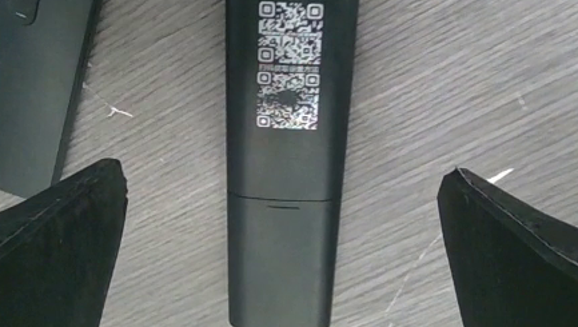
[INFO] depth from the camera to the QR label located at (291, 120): 18 cm.
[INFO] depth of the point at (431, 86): 19 cm.
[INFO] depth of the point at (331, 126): 18 cm.
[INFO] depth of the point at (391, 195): 21 cm.
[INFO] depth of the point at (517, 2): 17 cm.
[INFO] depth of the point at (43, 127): 19 cm.
